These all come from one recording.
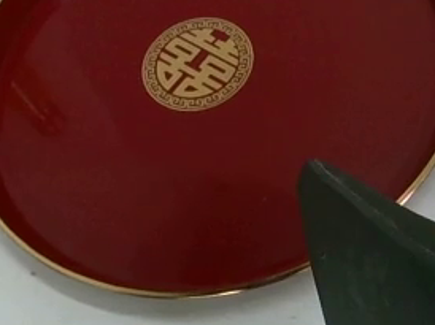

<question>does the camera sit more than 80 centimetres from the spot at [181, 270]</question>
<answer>no</answer>
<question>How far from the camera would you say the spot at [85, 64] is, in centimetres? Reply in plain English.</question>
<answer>Estimated at 40.3 centimetres.</answer>
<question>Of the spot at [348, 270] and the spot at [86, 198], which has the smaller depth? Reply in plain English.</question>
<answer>the spot at [348, 270]</answer>
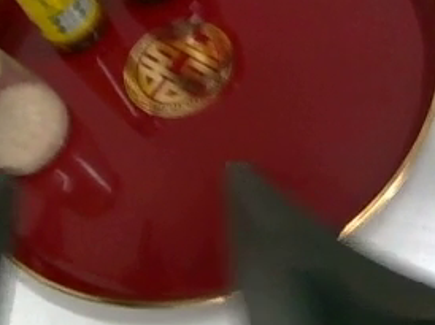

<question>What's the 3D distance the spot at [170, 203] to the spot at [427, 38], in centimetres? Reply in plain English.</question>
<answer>Somewhere around 16.4 centimetres.</answer>
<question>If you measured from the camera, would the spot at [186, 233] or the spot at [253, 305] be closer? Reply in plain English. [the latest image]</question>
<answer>the spot at [253, 305]</answer>
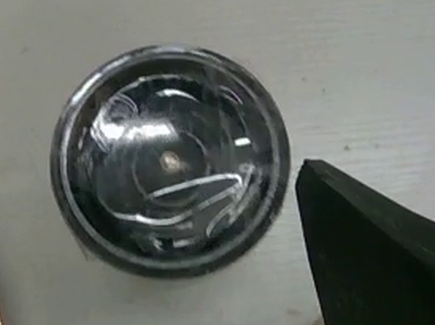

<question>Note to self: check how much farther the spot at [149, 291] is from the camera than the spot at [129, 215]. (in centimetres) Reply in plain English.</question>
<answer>12.6 centimetres behind.</answer>
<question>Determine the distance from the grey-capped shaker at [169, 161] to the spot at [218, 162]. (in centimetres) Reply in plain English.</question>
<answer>Close to 1.3 centimetres.</answer>
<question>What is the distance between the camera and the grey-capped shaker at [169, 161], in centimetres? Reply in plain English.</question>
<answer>16.1 centimetres.</answer>
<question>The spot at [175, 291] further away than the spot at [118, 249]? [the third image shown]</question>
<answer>yes</answer>
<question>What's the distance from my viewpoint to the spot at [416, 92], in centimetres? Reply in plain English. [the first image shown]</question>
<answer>Approximately 34.7 centimetres.</answer>
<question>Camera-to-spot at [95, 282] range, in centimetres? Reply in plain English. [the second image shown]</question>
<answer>The camera is 33.7 centimetres from the spot at [95, 282].</answer>
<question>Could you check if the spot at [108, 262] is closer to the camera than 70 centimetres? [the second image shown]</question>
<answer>yes</answer>
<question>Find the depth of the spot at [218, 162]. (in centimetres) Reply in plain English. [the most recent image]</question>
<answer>Its depth is about 16.1 centimetres.</answer>
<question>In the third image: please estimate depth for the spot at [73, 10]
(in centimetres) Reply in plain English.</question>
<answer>It's about 30.8 centimetres away.</answer>
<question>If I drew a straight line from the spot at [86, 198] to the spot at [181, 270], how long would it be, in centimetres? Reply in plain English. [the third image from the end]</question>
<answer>Around 7.2 centimetres, point to point.</answer>
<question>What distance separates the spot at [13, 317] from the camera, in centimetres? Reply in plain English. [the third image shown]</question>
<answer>28.0 centimetres or so.</answer>
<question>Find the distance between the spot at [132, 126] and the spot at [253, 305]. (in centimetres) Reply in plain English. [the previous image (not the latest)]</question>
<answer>It's about 26.5 centimetres.</answer>
